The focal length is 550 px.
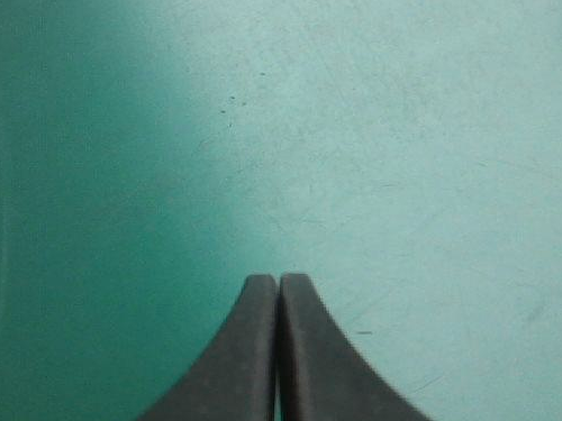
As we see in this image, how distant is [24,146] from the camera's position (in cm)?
39.4

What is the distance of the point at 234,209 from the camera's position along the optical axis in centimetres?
36.3

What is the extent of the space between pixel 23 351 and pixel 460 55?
345mm

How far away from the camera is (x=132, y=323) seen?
0.344 m

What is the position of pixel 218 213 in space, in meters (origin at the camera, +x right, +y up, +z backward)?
(-0.041, -0.002, -0.363)

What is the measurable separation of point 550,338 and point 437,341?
0.061m

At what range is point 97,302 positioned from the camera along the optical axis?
351mm

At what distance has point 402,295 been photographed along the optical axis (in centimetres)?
33.5

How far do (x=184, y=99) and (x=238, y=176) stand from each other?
75 millimetres

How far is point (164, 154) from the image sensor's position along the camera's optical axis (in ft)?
1.252

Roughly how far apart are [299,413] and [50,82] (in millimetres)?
398

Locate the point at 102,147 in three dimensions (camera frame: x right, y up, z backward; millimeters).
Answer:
(-125, 44, -388)

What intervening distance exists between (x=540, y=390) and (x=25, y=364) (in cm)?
29.4

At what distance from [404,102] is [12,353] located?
0.296m

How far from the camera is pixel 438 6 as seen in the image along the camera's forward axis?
401 mm

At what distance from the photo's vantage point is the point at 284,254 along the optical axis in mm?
350

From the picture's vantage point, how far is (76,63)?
0.414 meters

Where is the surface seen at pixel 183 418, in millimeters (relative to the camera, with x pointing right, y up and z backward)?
(-12, -25, -69)
